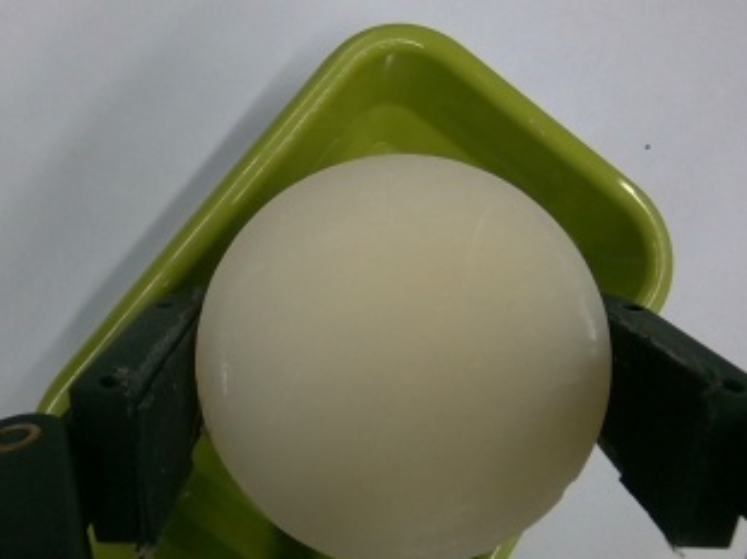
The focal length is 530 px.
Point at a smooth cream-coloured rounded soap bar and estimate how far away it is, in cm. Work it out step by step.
Pixel: (403, 350)
Edges: (198, 361), (608, 361)
Span in the image = 608 - 198 = 410 px
Actual span ≈ 6.2 cm
Distance = focal length * actual span / span in the image = 530 * 6.2 / 410 = 8.0 cm
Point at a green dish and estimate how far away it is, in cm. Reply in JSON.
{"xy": [403, 95], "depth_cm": 13.0}
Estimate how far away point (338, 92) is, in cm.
11.5
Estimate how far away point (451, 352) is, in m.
0.074
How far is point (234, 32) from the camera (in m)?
0.146
